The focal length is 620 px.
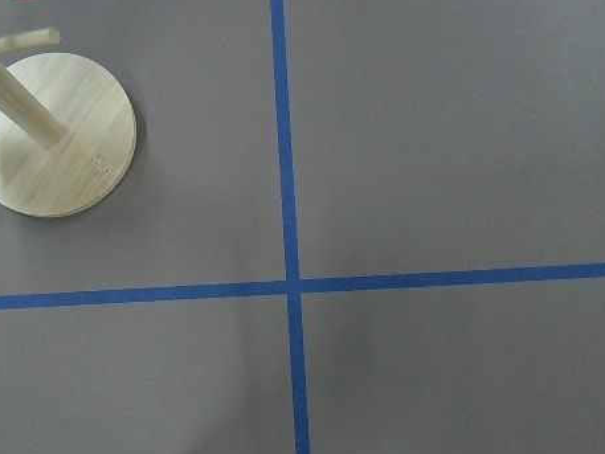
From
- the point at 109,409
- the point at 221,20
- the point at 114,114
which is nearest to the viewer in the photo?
the point at 109,409

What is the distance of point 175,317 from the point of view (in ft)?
1.443

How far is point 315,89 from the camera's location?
47.6 centimetres

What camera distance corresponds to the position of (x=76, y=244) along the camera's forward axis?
0.447 meters

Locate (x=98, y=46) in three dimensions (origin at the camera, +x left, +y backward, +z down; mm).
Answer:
(159, -477, -140)

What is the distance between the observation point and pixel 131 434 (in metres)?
0.423

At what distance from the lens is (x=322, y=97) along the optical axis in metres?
0.475

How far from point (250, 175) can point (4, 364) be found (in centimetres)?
22.7

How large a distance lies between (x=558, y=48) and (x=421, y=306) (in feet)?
0.737

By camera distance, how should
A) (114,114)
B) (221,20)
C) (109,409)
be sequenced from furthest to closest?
1. (221,20)
2. (114,114)
3. (109,409)

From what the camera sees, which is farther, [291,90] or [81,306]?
[291,90]

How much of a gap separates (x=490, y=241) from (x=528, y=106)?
10.8 centimetres

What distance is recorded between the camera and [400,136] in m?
0.471

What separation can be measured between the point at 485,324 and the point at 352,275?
0.327 ft

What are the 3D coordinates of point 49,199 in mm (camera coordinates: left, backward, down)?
(185, -441, -20)

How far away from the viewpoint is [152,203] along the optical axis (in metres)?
0.455

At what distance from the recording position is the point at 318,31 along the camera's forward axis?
0.484m

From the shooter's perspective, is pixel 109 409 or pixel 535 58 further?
pixel 535 58

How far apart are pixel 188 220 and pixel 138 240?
0.040 metres

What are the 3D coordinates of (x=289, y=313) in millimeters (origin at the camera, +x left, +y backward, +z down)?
(10, -443, 62)

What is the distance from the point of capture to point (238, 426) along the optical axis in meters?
0.427

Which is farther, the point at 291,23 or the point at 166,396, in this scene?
the point at 291,23

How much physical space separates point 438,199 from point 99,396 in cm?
28.5
